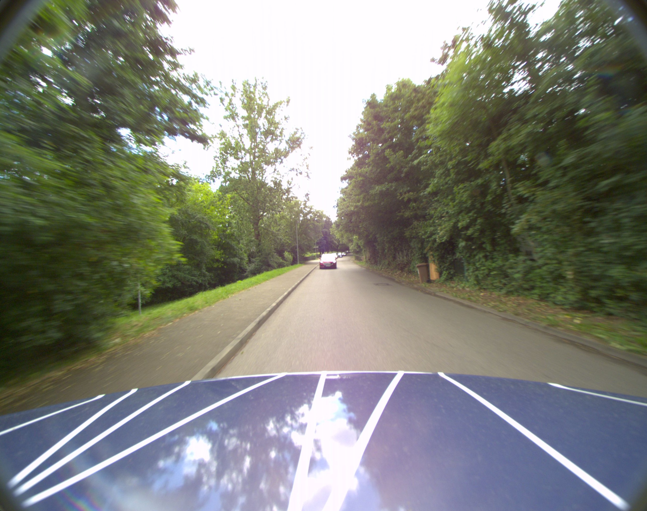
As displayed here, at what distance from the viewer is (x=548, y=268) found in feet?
15.8

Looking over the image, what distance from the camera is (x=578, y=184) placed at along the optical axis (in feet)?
13.7

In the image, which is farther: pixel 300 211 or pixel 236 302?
pixel 300 211

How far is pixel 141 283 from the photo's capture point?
3.93 metres

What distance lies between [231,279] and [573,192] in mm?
42926

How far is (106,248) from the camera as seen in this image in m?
2.79

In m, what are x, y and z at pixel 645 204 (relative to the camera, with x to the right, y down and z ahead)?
(4.50, -0.75, 3.19)

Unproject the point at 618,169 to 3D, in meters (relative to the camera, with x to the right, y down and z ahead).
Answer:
(4.59, -1.38, 3.55)

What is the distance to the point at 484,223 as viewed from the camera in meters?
6.75

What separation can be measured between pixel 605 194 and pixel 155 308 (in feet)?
87.6

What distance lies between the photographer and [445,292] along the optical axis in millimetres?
8401

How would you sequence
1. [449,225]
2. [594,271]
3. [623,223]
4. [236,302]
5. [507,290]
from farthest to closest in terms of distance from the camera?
[236,302] → [449,225] → [507,290] → [594,271] → [623,223]

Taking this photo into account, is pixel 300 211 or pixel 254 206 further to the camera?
pixel 300 211

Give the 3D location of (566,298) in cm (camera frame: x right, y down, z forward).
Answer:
(479, 80, 451)

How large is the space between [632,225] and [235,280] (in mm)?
43731

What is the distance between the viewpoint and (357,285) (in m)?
11.8

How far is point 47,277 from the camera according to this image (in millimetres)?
2942

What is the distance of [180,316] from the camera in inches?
243

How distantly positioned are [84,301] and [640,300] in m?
8.71

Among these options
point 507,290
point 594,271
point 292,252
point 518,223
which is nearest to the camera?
point 594,271

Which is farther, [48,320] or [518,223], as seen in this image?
[518,223]

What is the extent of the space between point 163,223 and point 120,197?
1.83 feet

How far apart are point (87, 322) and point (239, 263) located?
37.4 m
